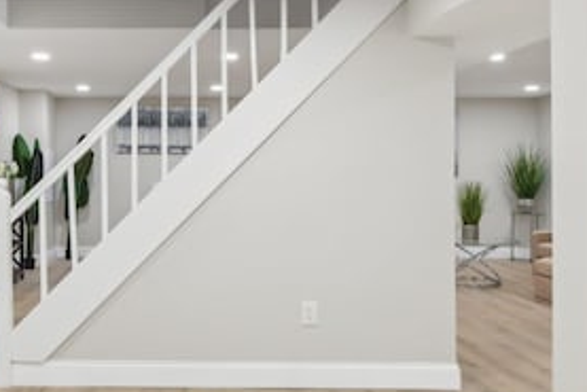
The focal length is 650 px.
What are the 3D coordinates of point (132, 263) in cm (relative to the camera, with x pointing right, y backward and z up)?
(-92, -361, -38)

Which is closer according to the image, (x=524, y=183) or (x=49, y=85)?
(x=49, y=85)

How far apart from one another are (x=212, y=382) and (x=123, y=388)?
0.50 m

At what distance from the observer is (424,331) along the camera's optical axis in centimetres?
392

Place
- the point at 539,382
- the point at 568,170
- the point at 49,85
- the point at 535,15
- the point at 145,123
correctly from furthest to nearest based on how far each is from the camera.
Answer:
the point at 145,123
the point at 49,85
the point at 539,382
the point at 535,15
the point at 568,170

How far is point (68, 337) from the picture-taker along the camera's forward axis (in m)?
3.60

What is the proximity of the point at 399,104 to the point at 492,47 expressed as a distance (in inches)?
31.4

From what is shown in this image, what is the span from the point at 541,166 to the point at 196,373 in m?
6.70

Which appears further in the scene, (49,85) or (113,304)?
(49,85)

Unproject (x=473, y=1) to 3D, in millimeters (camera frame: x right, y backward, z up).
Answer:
(779, -3070, 881)

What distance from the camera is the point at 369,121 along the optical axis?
12.6 feet

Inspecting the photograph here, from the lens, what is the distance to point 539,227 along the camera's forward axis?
30.6ft

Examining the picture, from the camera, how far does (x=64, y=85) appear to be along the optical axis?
7.15 m

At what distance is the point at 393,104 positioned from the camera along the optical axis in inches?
152

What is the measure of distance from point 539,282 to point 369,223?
3.38 meters

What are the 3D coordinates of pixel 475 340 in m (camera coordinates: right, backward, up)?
(1.25, -5.05, -1.02)

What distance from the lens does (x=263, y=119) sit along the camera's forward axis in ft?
12.1

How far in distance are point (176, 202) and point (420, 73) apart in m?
1.57

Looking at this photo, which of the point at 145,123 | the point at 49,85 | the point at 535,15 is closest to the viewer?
the point at 535,15

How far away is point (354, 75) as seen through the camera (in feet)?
12.5

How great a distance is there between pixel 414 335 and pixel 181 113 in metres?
5.32

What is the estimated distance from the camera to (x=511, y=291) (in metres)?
7.02

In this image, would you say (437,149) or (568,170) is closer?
(568,170)
